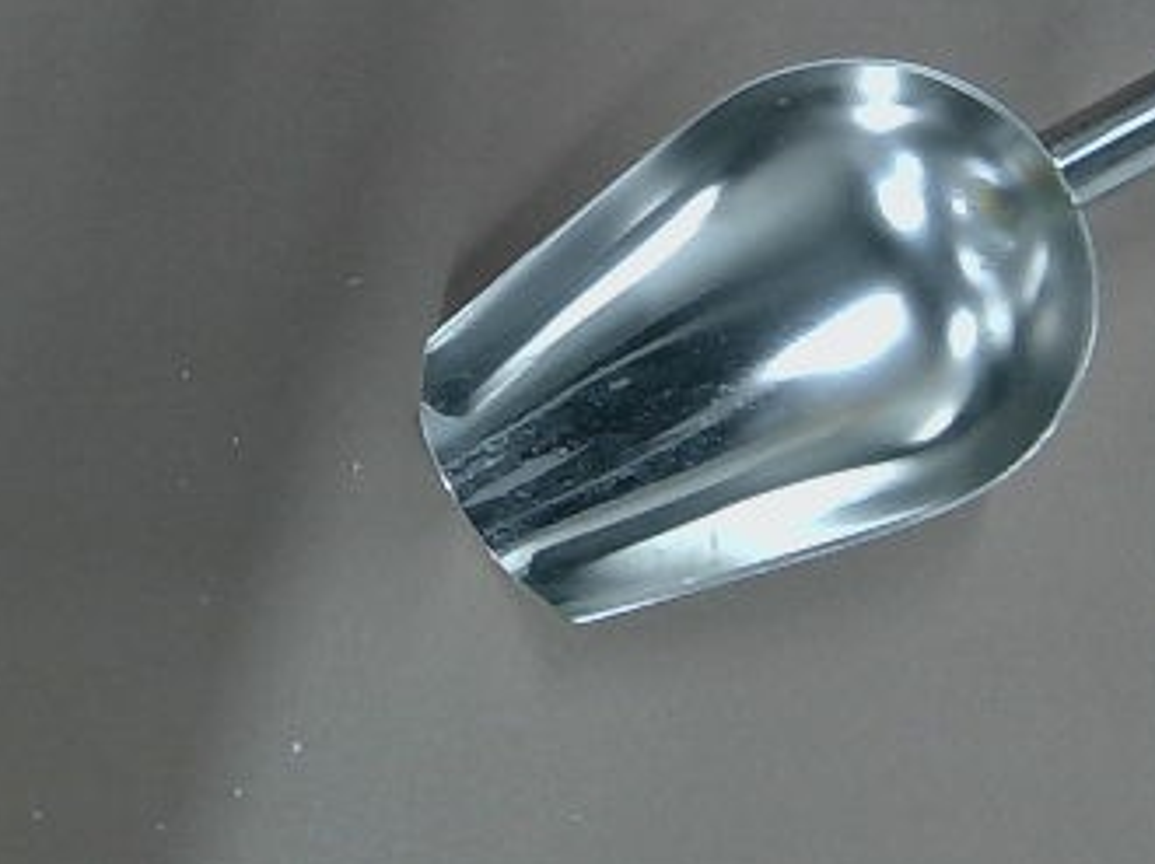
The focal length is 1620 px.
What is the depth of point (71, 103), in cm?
37.0
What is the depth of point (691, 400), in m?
0.352
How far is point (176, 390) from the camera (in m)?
0.367
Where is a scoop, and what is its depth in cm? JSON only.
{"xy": [824, 316], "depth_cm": 34.8}
